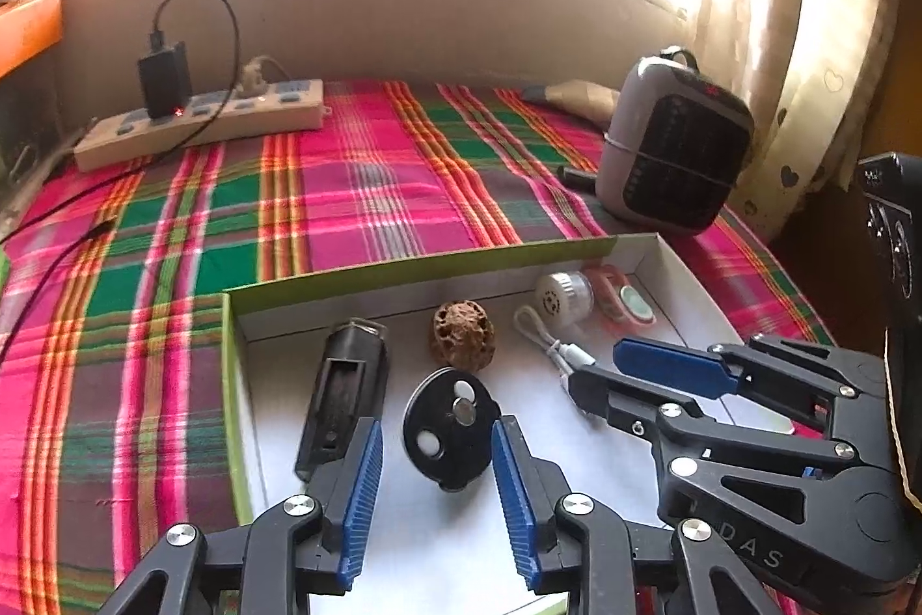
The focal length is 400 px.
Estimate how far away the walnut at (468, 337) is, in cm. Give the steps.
True size ~ 2.8 cm
Opposite edges: (429, 337), (495, 337)
Size in the image = 495 - 429 = 66 px
Depth = focal length * true size / size in the image = 400 * 2.8 / 66 = 17.0 cm
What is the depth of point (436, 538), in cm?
13.3
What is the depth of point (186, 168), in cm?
26.1
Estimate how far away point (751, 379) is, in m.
0.127
